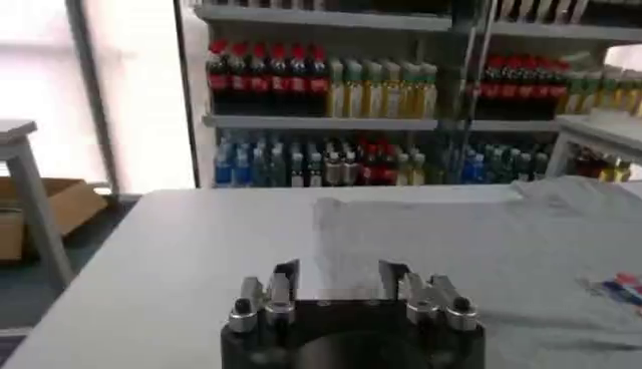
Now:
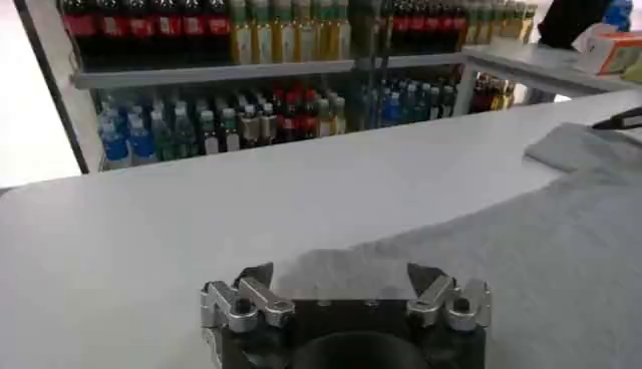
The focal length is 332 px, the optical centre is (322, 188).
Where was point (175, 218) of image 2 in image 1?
[238, 226]
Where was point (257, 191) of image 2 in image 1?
[300, 218]
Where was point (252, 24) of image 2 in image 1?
[346, 85]
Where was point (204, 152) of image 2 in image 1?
[290, 186]
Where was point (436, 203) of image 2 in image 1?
[439, 251]
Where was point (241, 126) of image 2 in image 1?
[324, 169]
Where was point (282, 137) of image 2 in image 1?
[360, 183]
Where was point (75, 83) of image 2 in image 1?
[205, 122]
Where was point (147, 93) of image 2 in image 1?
[256, 134]
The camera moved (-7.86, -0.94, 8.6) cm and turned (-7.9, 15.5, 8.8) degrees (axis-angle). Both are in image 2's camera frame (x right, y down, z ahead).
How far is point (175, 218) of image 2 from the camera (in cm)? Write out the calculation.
In image 1: (238, 226)
Lens distortion: small
Without the rotation = (238, 226) rotated by (7.9, -15.5, -8.8) degrees = (139, 203)
Parallax in x = 139 - 175 = -36 px
Pixels from centre = 139 - 322 = -183 px
Depth = (focal length * move right - pixels from centre * move ahead) / parallax = (332 * (-7.86) - (-183) * 8.6) / (-36) = (-2609.52 - (-1573.8)) / (-36) = -1035.72 / (-36) = 28.8 cm
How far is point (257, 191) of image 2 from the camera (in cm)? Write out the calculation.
In image 1: (300, 218)
Lens distortion: small
Without the rotation = (300, 218) rotated by (7.9, -15.5, -8.8) degrees = (208, 183)
Parallax in x = 208 - 257 = -49 px
Pixels from centre = 208 - 322 = -114 px
Depth = (focal length * move right - pixels from centre * move ahead) / parallax = (332 * (-7.86) - (-114) * 8.6) / (-49) = (-2609.52 - (-980.4)) / (-49) = -1629.12 / (-49) = 33.2 cm
